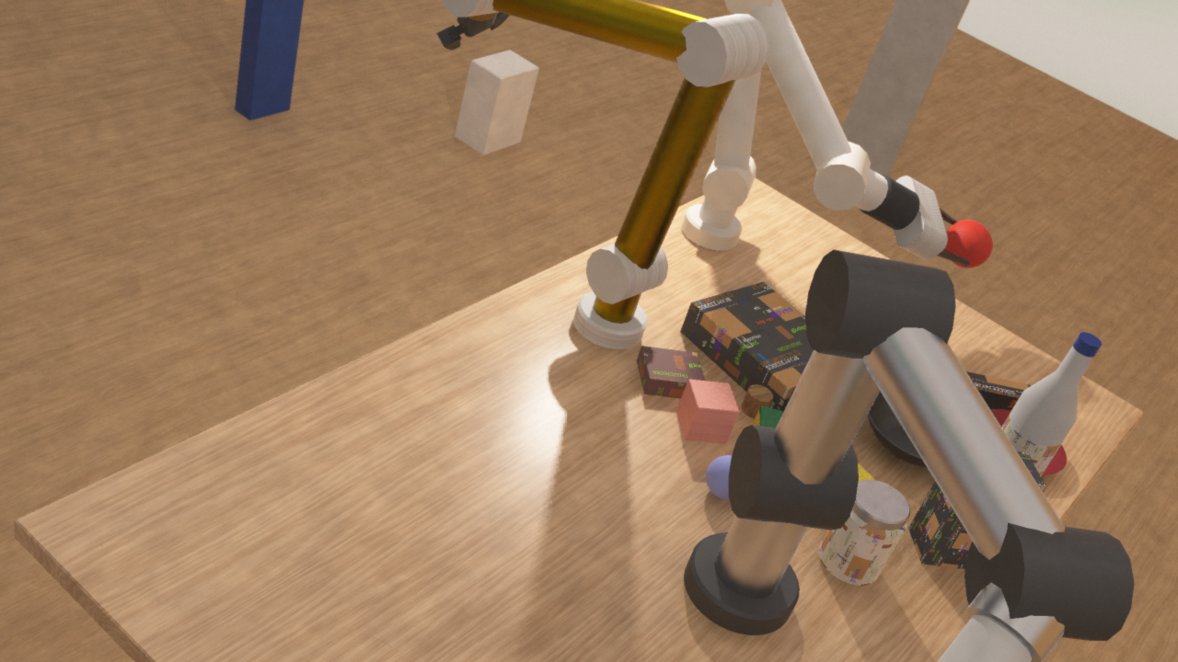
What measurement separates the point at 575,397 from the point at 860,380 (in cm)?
55.5

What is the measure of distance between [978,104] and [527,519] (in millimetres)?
4434

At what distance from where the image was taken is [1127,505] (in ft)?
11.142

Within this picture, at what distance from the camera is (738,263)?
214.1 centimetres

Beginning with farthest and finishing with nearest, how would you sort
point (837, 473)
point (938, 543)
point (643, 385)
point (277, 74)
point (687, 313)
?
point (277, 74) → point (687, 313) → point (643, 385) → point (938, 543) → point (837, 473)

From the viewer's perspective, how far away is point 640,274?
179.2 centimetres

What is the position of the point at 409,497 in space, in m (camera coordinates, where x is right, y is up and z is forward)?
(-0.213, -0.199, 1.515)

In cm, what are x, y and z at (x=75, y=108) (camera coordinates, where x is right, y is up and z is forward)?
(-146.4, 63.6, 362.4)

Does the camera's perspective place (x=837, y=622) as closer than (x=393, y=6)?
Yes

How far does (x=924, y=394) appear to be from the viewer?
3.969 ft

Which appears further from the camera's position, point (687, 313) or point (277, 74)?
point (277, 74)

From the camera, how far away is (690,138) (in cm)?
165.2

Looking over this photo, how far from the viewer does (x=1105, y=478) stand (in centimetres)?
346.8

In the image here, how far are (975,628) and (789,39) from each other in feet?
3.375

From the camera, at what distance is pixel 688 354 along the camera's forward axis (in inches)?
72.56

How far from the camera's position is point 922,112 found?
5203mm

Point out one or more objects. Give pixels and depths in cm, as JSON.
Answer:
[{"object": "cylinder", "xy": [756, 400], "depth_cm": 179.2}, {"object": "box", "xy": [667, 370], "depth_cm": 179.8}]

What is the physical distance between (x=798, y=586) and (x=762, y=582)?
75 mm
